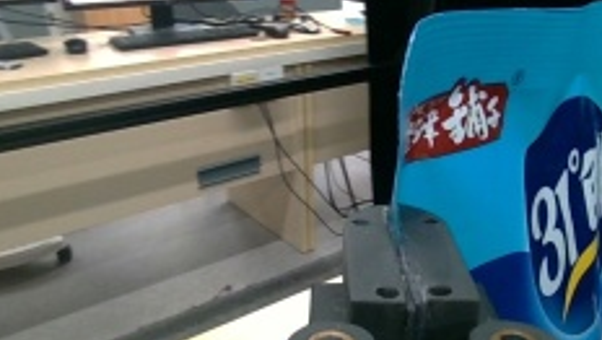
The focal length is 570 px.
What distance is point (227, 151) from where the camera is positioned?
5.629 ft

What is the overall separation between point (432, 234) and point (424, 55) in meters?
0.033

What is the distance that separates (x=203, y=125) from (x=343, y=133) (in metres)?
0.513

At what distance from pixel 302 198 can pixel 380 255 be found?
1.818m

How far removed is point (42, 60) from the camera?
150.1cm

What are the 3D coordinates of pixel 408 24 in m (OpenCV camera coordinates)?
(0.295, -0.392, 1.553)

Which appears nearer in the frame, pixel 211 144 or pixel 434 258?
pixel 434 258

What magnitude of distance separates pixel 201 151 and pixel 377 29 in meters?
0.605

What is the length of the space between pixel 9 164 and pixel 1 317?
22.60 inches

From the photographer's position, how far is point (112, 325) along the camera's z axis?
163.4 centimetres

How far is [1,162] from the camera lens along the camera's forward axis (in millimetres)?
1386

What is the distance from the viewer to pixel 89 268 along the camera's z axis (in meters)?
1.934

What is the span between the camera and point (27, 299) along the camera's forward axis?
1773mm

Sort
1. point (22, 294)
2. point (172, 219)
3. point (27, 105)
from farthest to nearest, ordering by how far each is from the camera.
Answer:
1. point (172, 219)
2. point (22, 294)
3. point (27, 105)

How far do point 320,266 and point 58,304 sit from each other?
0.834 metres

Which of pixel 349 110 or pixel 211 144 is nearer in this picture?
pixel 211 144

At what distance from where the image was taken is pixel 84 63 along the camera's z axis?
1.487 metres

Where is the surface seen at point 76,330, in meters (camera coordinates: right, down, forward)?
(-0.645, 0.465, 1.624)

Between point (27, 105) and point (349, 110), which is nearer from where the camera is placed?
point (27, 105)

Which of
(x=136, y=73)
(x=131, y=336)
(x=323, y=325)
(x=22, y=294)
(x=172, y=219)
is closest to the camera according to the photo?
(x=323, y=325)

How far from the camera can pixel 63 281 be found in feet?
6.135

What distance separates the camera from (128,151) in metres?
1.550

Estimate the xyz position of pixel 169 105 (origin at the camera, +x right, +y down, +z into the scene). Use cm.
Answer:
(-27.1, -13.3, 121.1)
